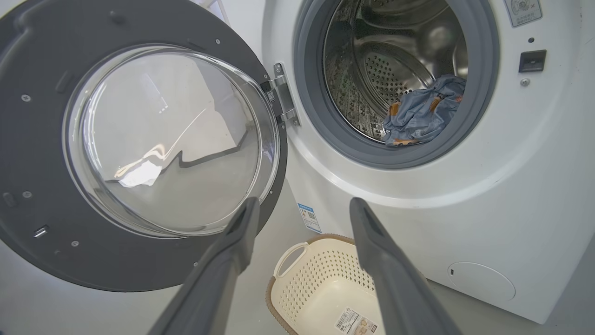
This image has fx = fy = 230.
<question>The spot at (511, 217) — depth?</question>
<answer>29.2 cm.</answer>
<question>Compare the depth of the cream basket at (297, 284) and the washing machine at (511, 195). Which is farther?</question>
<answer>The cream basket.</answer>
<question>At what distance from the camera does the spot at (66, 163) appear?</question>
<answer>23.7 cm.</answer>
